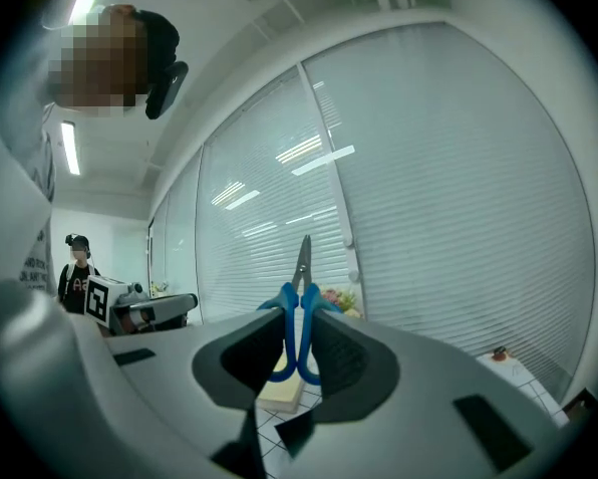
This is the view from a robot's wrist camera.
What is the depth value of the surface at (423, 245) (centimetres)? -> 36.7 centimetres.
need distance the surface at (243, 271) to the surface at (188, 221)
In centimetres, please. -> 83.1 centimetres.
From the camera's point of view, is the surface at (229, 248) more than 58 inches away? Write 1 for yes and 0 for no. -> 0
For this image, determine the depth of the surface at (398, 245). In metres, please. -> 0.406 metres.
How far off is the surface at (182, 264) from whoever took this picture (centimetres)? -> 112.0 centimetres.
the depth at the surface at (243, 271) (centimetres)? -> 72.0 centimetres.
